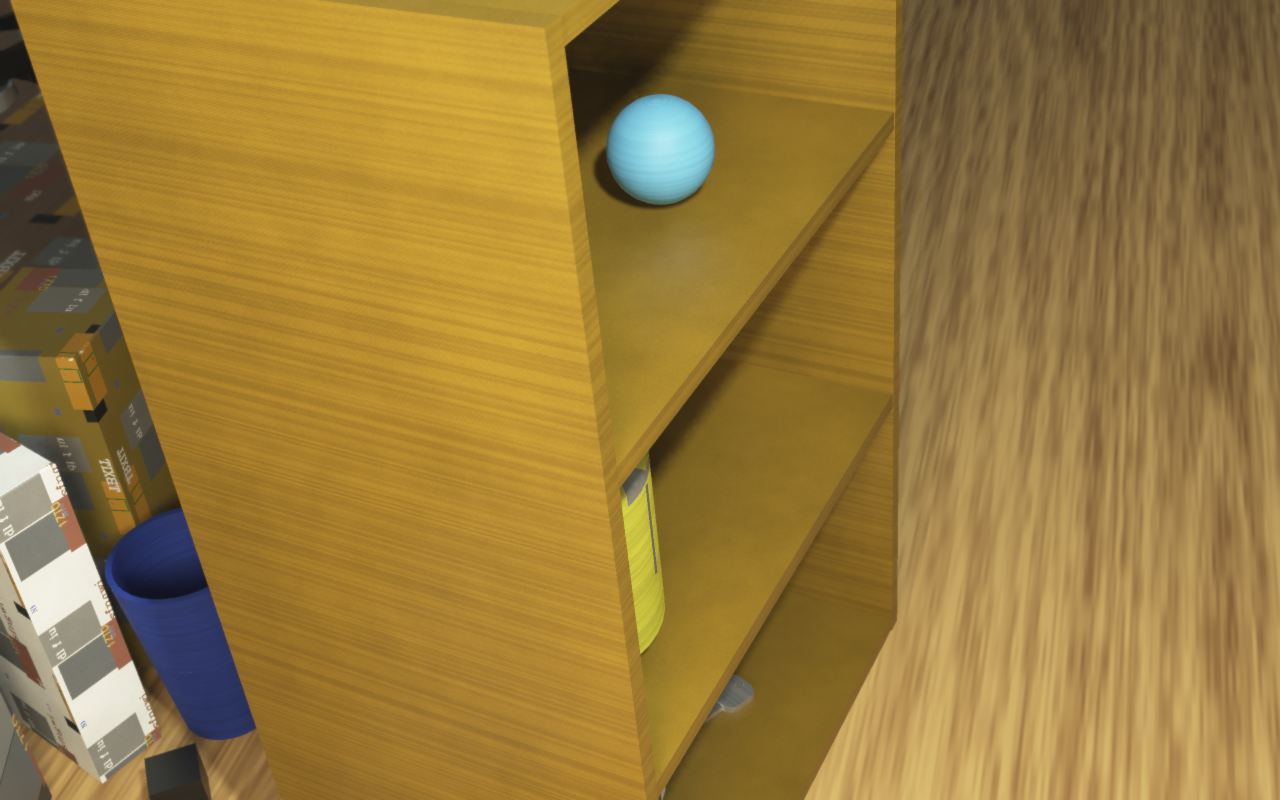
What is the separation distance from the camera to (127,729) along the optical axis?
76.6 cm

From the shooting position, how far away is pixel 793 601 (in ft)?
2.67

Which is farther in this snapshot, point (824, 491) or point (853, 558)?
point (853, 558)

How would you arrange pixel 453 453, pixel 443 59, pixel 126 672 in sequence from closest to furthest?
pixel 443 59 < pixel 453 453 < pixel 126 672

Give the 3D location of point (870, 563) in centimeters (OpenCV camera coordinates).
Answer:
(11.3, 8.0, 78.1)

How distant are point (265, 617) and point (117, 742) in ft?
0.74

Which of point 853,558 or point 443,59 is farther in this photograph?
point 853,558

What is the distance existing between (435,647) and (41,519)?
0.24 metres

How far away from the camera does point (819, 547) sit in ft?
2.60

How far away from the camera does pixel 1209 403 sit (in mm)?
926

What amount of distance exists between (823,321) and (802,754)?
20.0cm

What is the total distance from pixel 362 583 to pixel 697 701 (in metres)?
0.13

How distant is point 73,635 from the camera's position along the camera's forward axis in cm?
72.2

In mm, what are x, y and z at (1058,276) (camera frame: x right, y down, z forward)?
(276, -82, 1049)

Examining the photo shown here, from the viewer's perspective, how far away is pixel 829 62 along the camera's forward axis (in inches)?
24.91

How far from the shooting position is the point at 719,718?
2.472ft

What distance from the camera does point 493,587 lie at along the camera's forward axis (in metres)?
0.51
